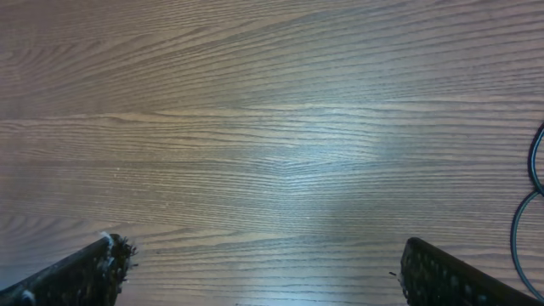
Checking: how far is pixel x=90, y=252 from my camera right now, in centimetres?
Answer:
about 7.7 centimeters
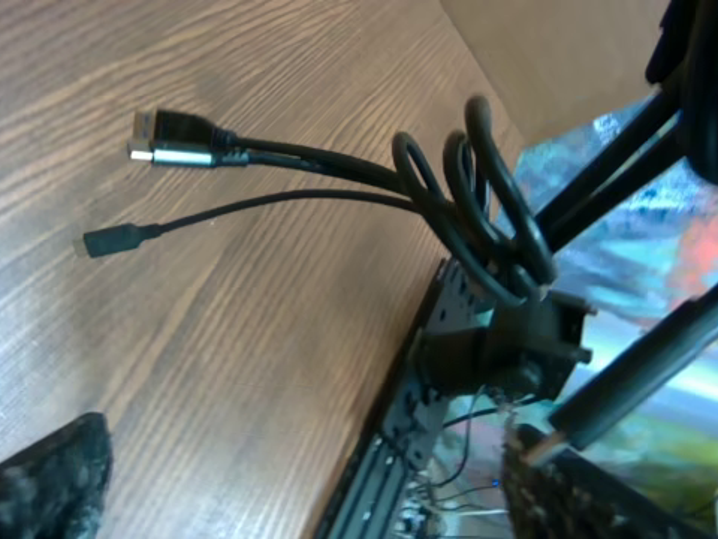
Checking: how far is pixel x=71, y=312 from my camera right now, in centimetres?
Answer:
about 29.4 centimeters
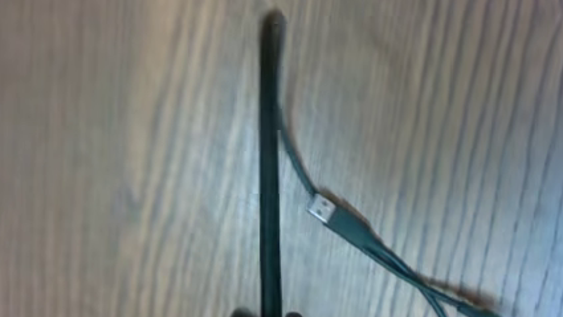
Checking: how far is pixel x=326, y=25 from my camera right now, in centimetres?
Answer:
about 24.5 centimeters
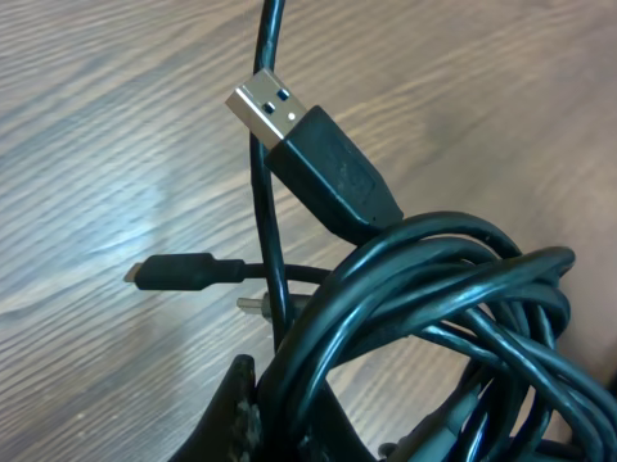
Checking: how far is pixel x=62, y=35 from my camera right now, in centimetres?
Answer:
about 28.2 centimeters
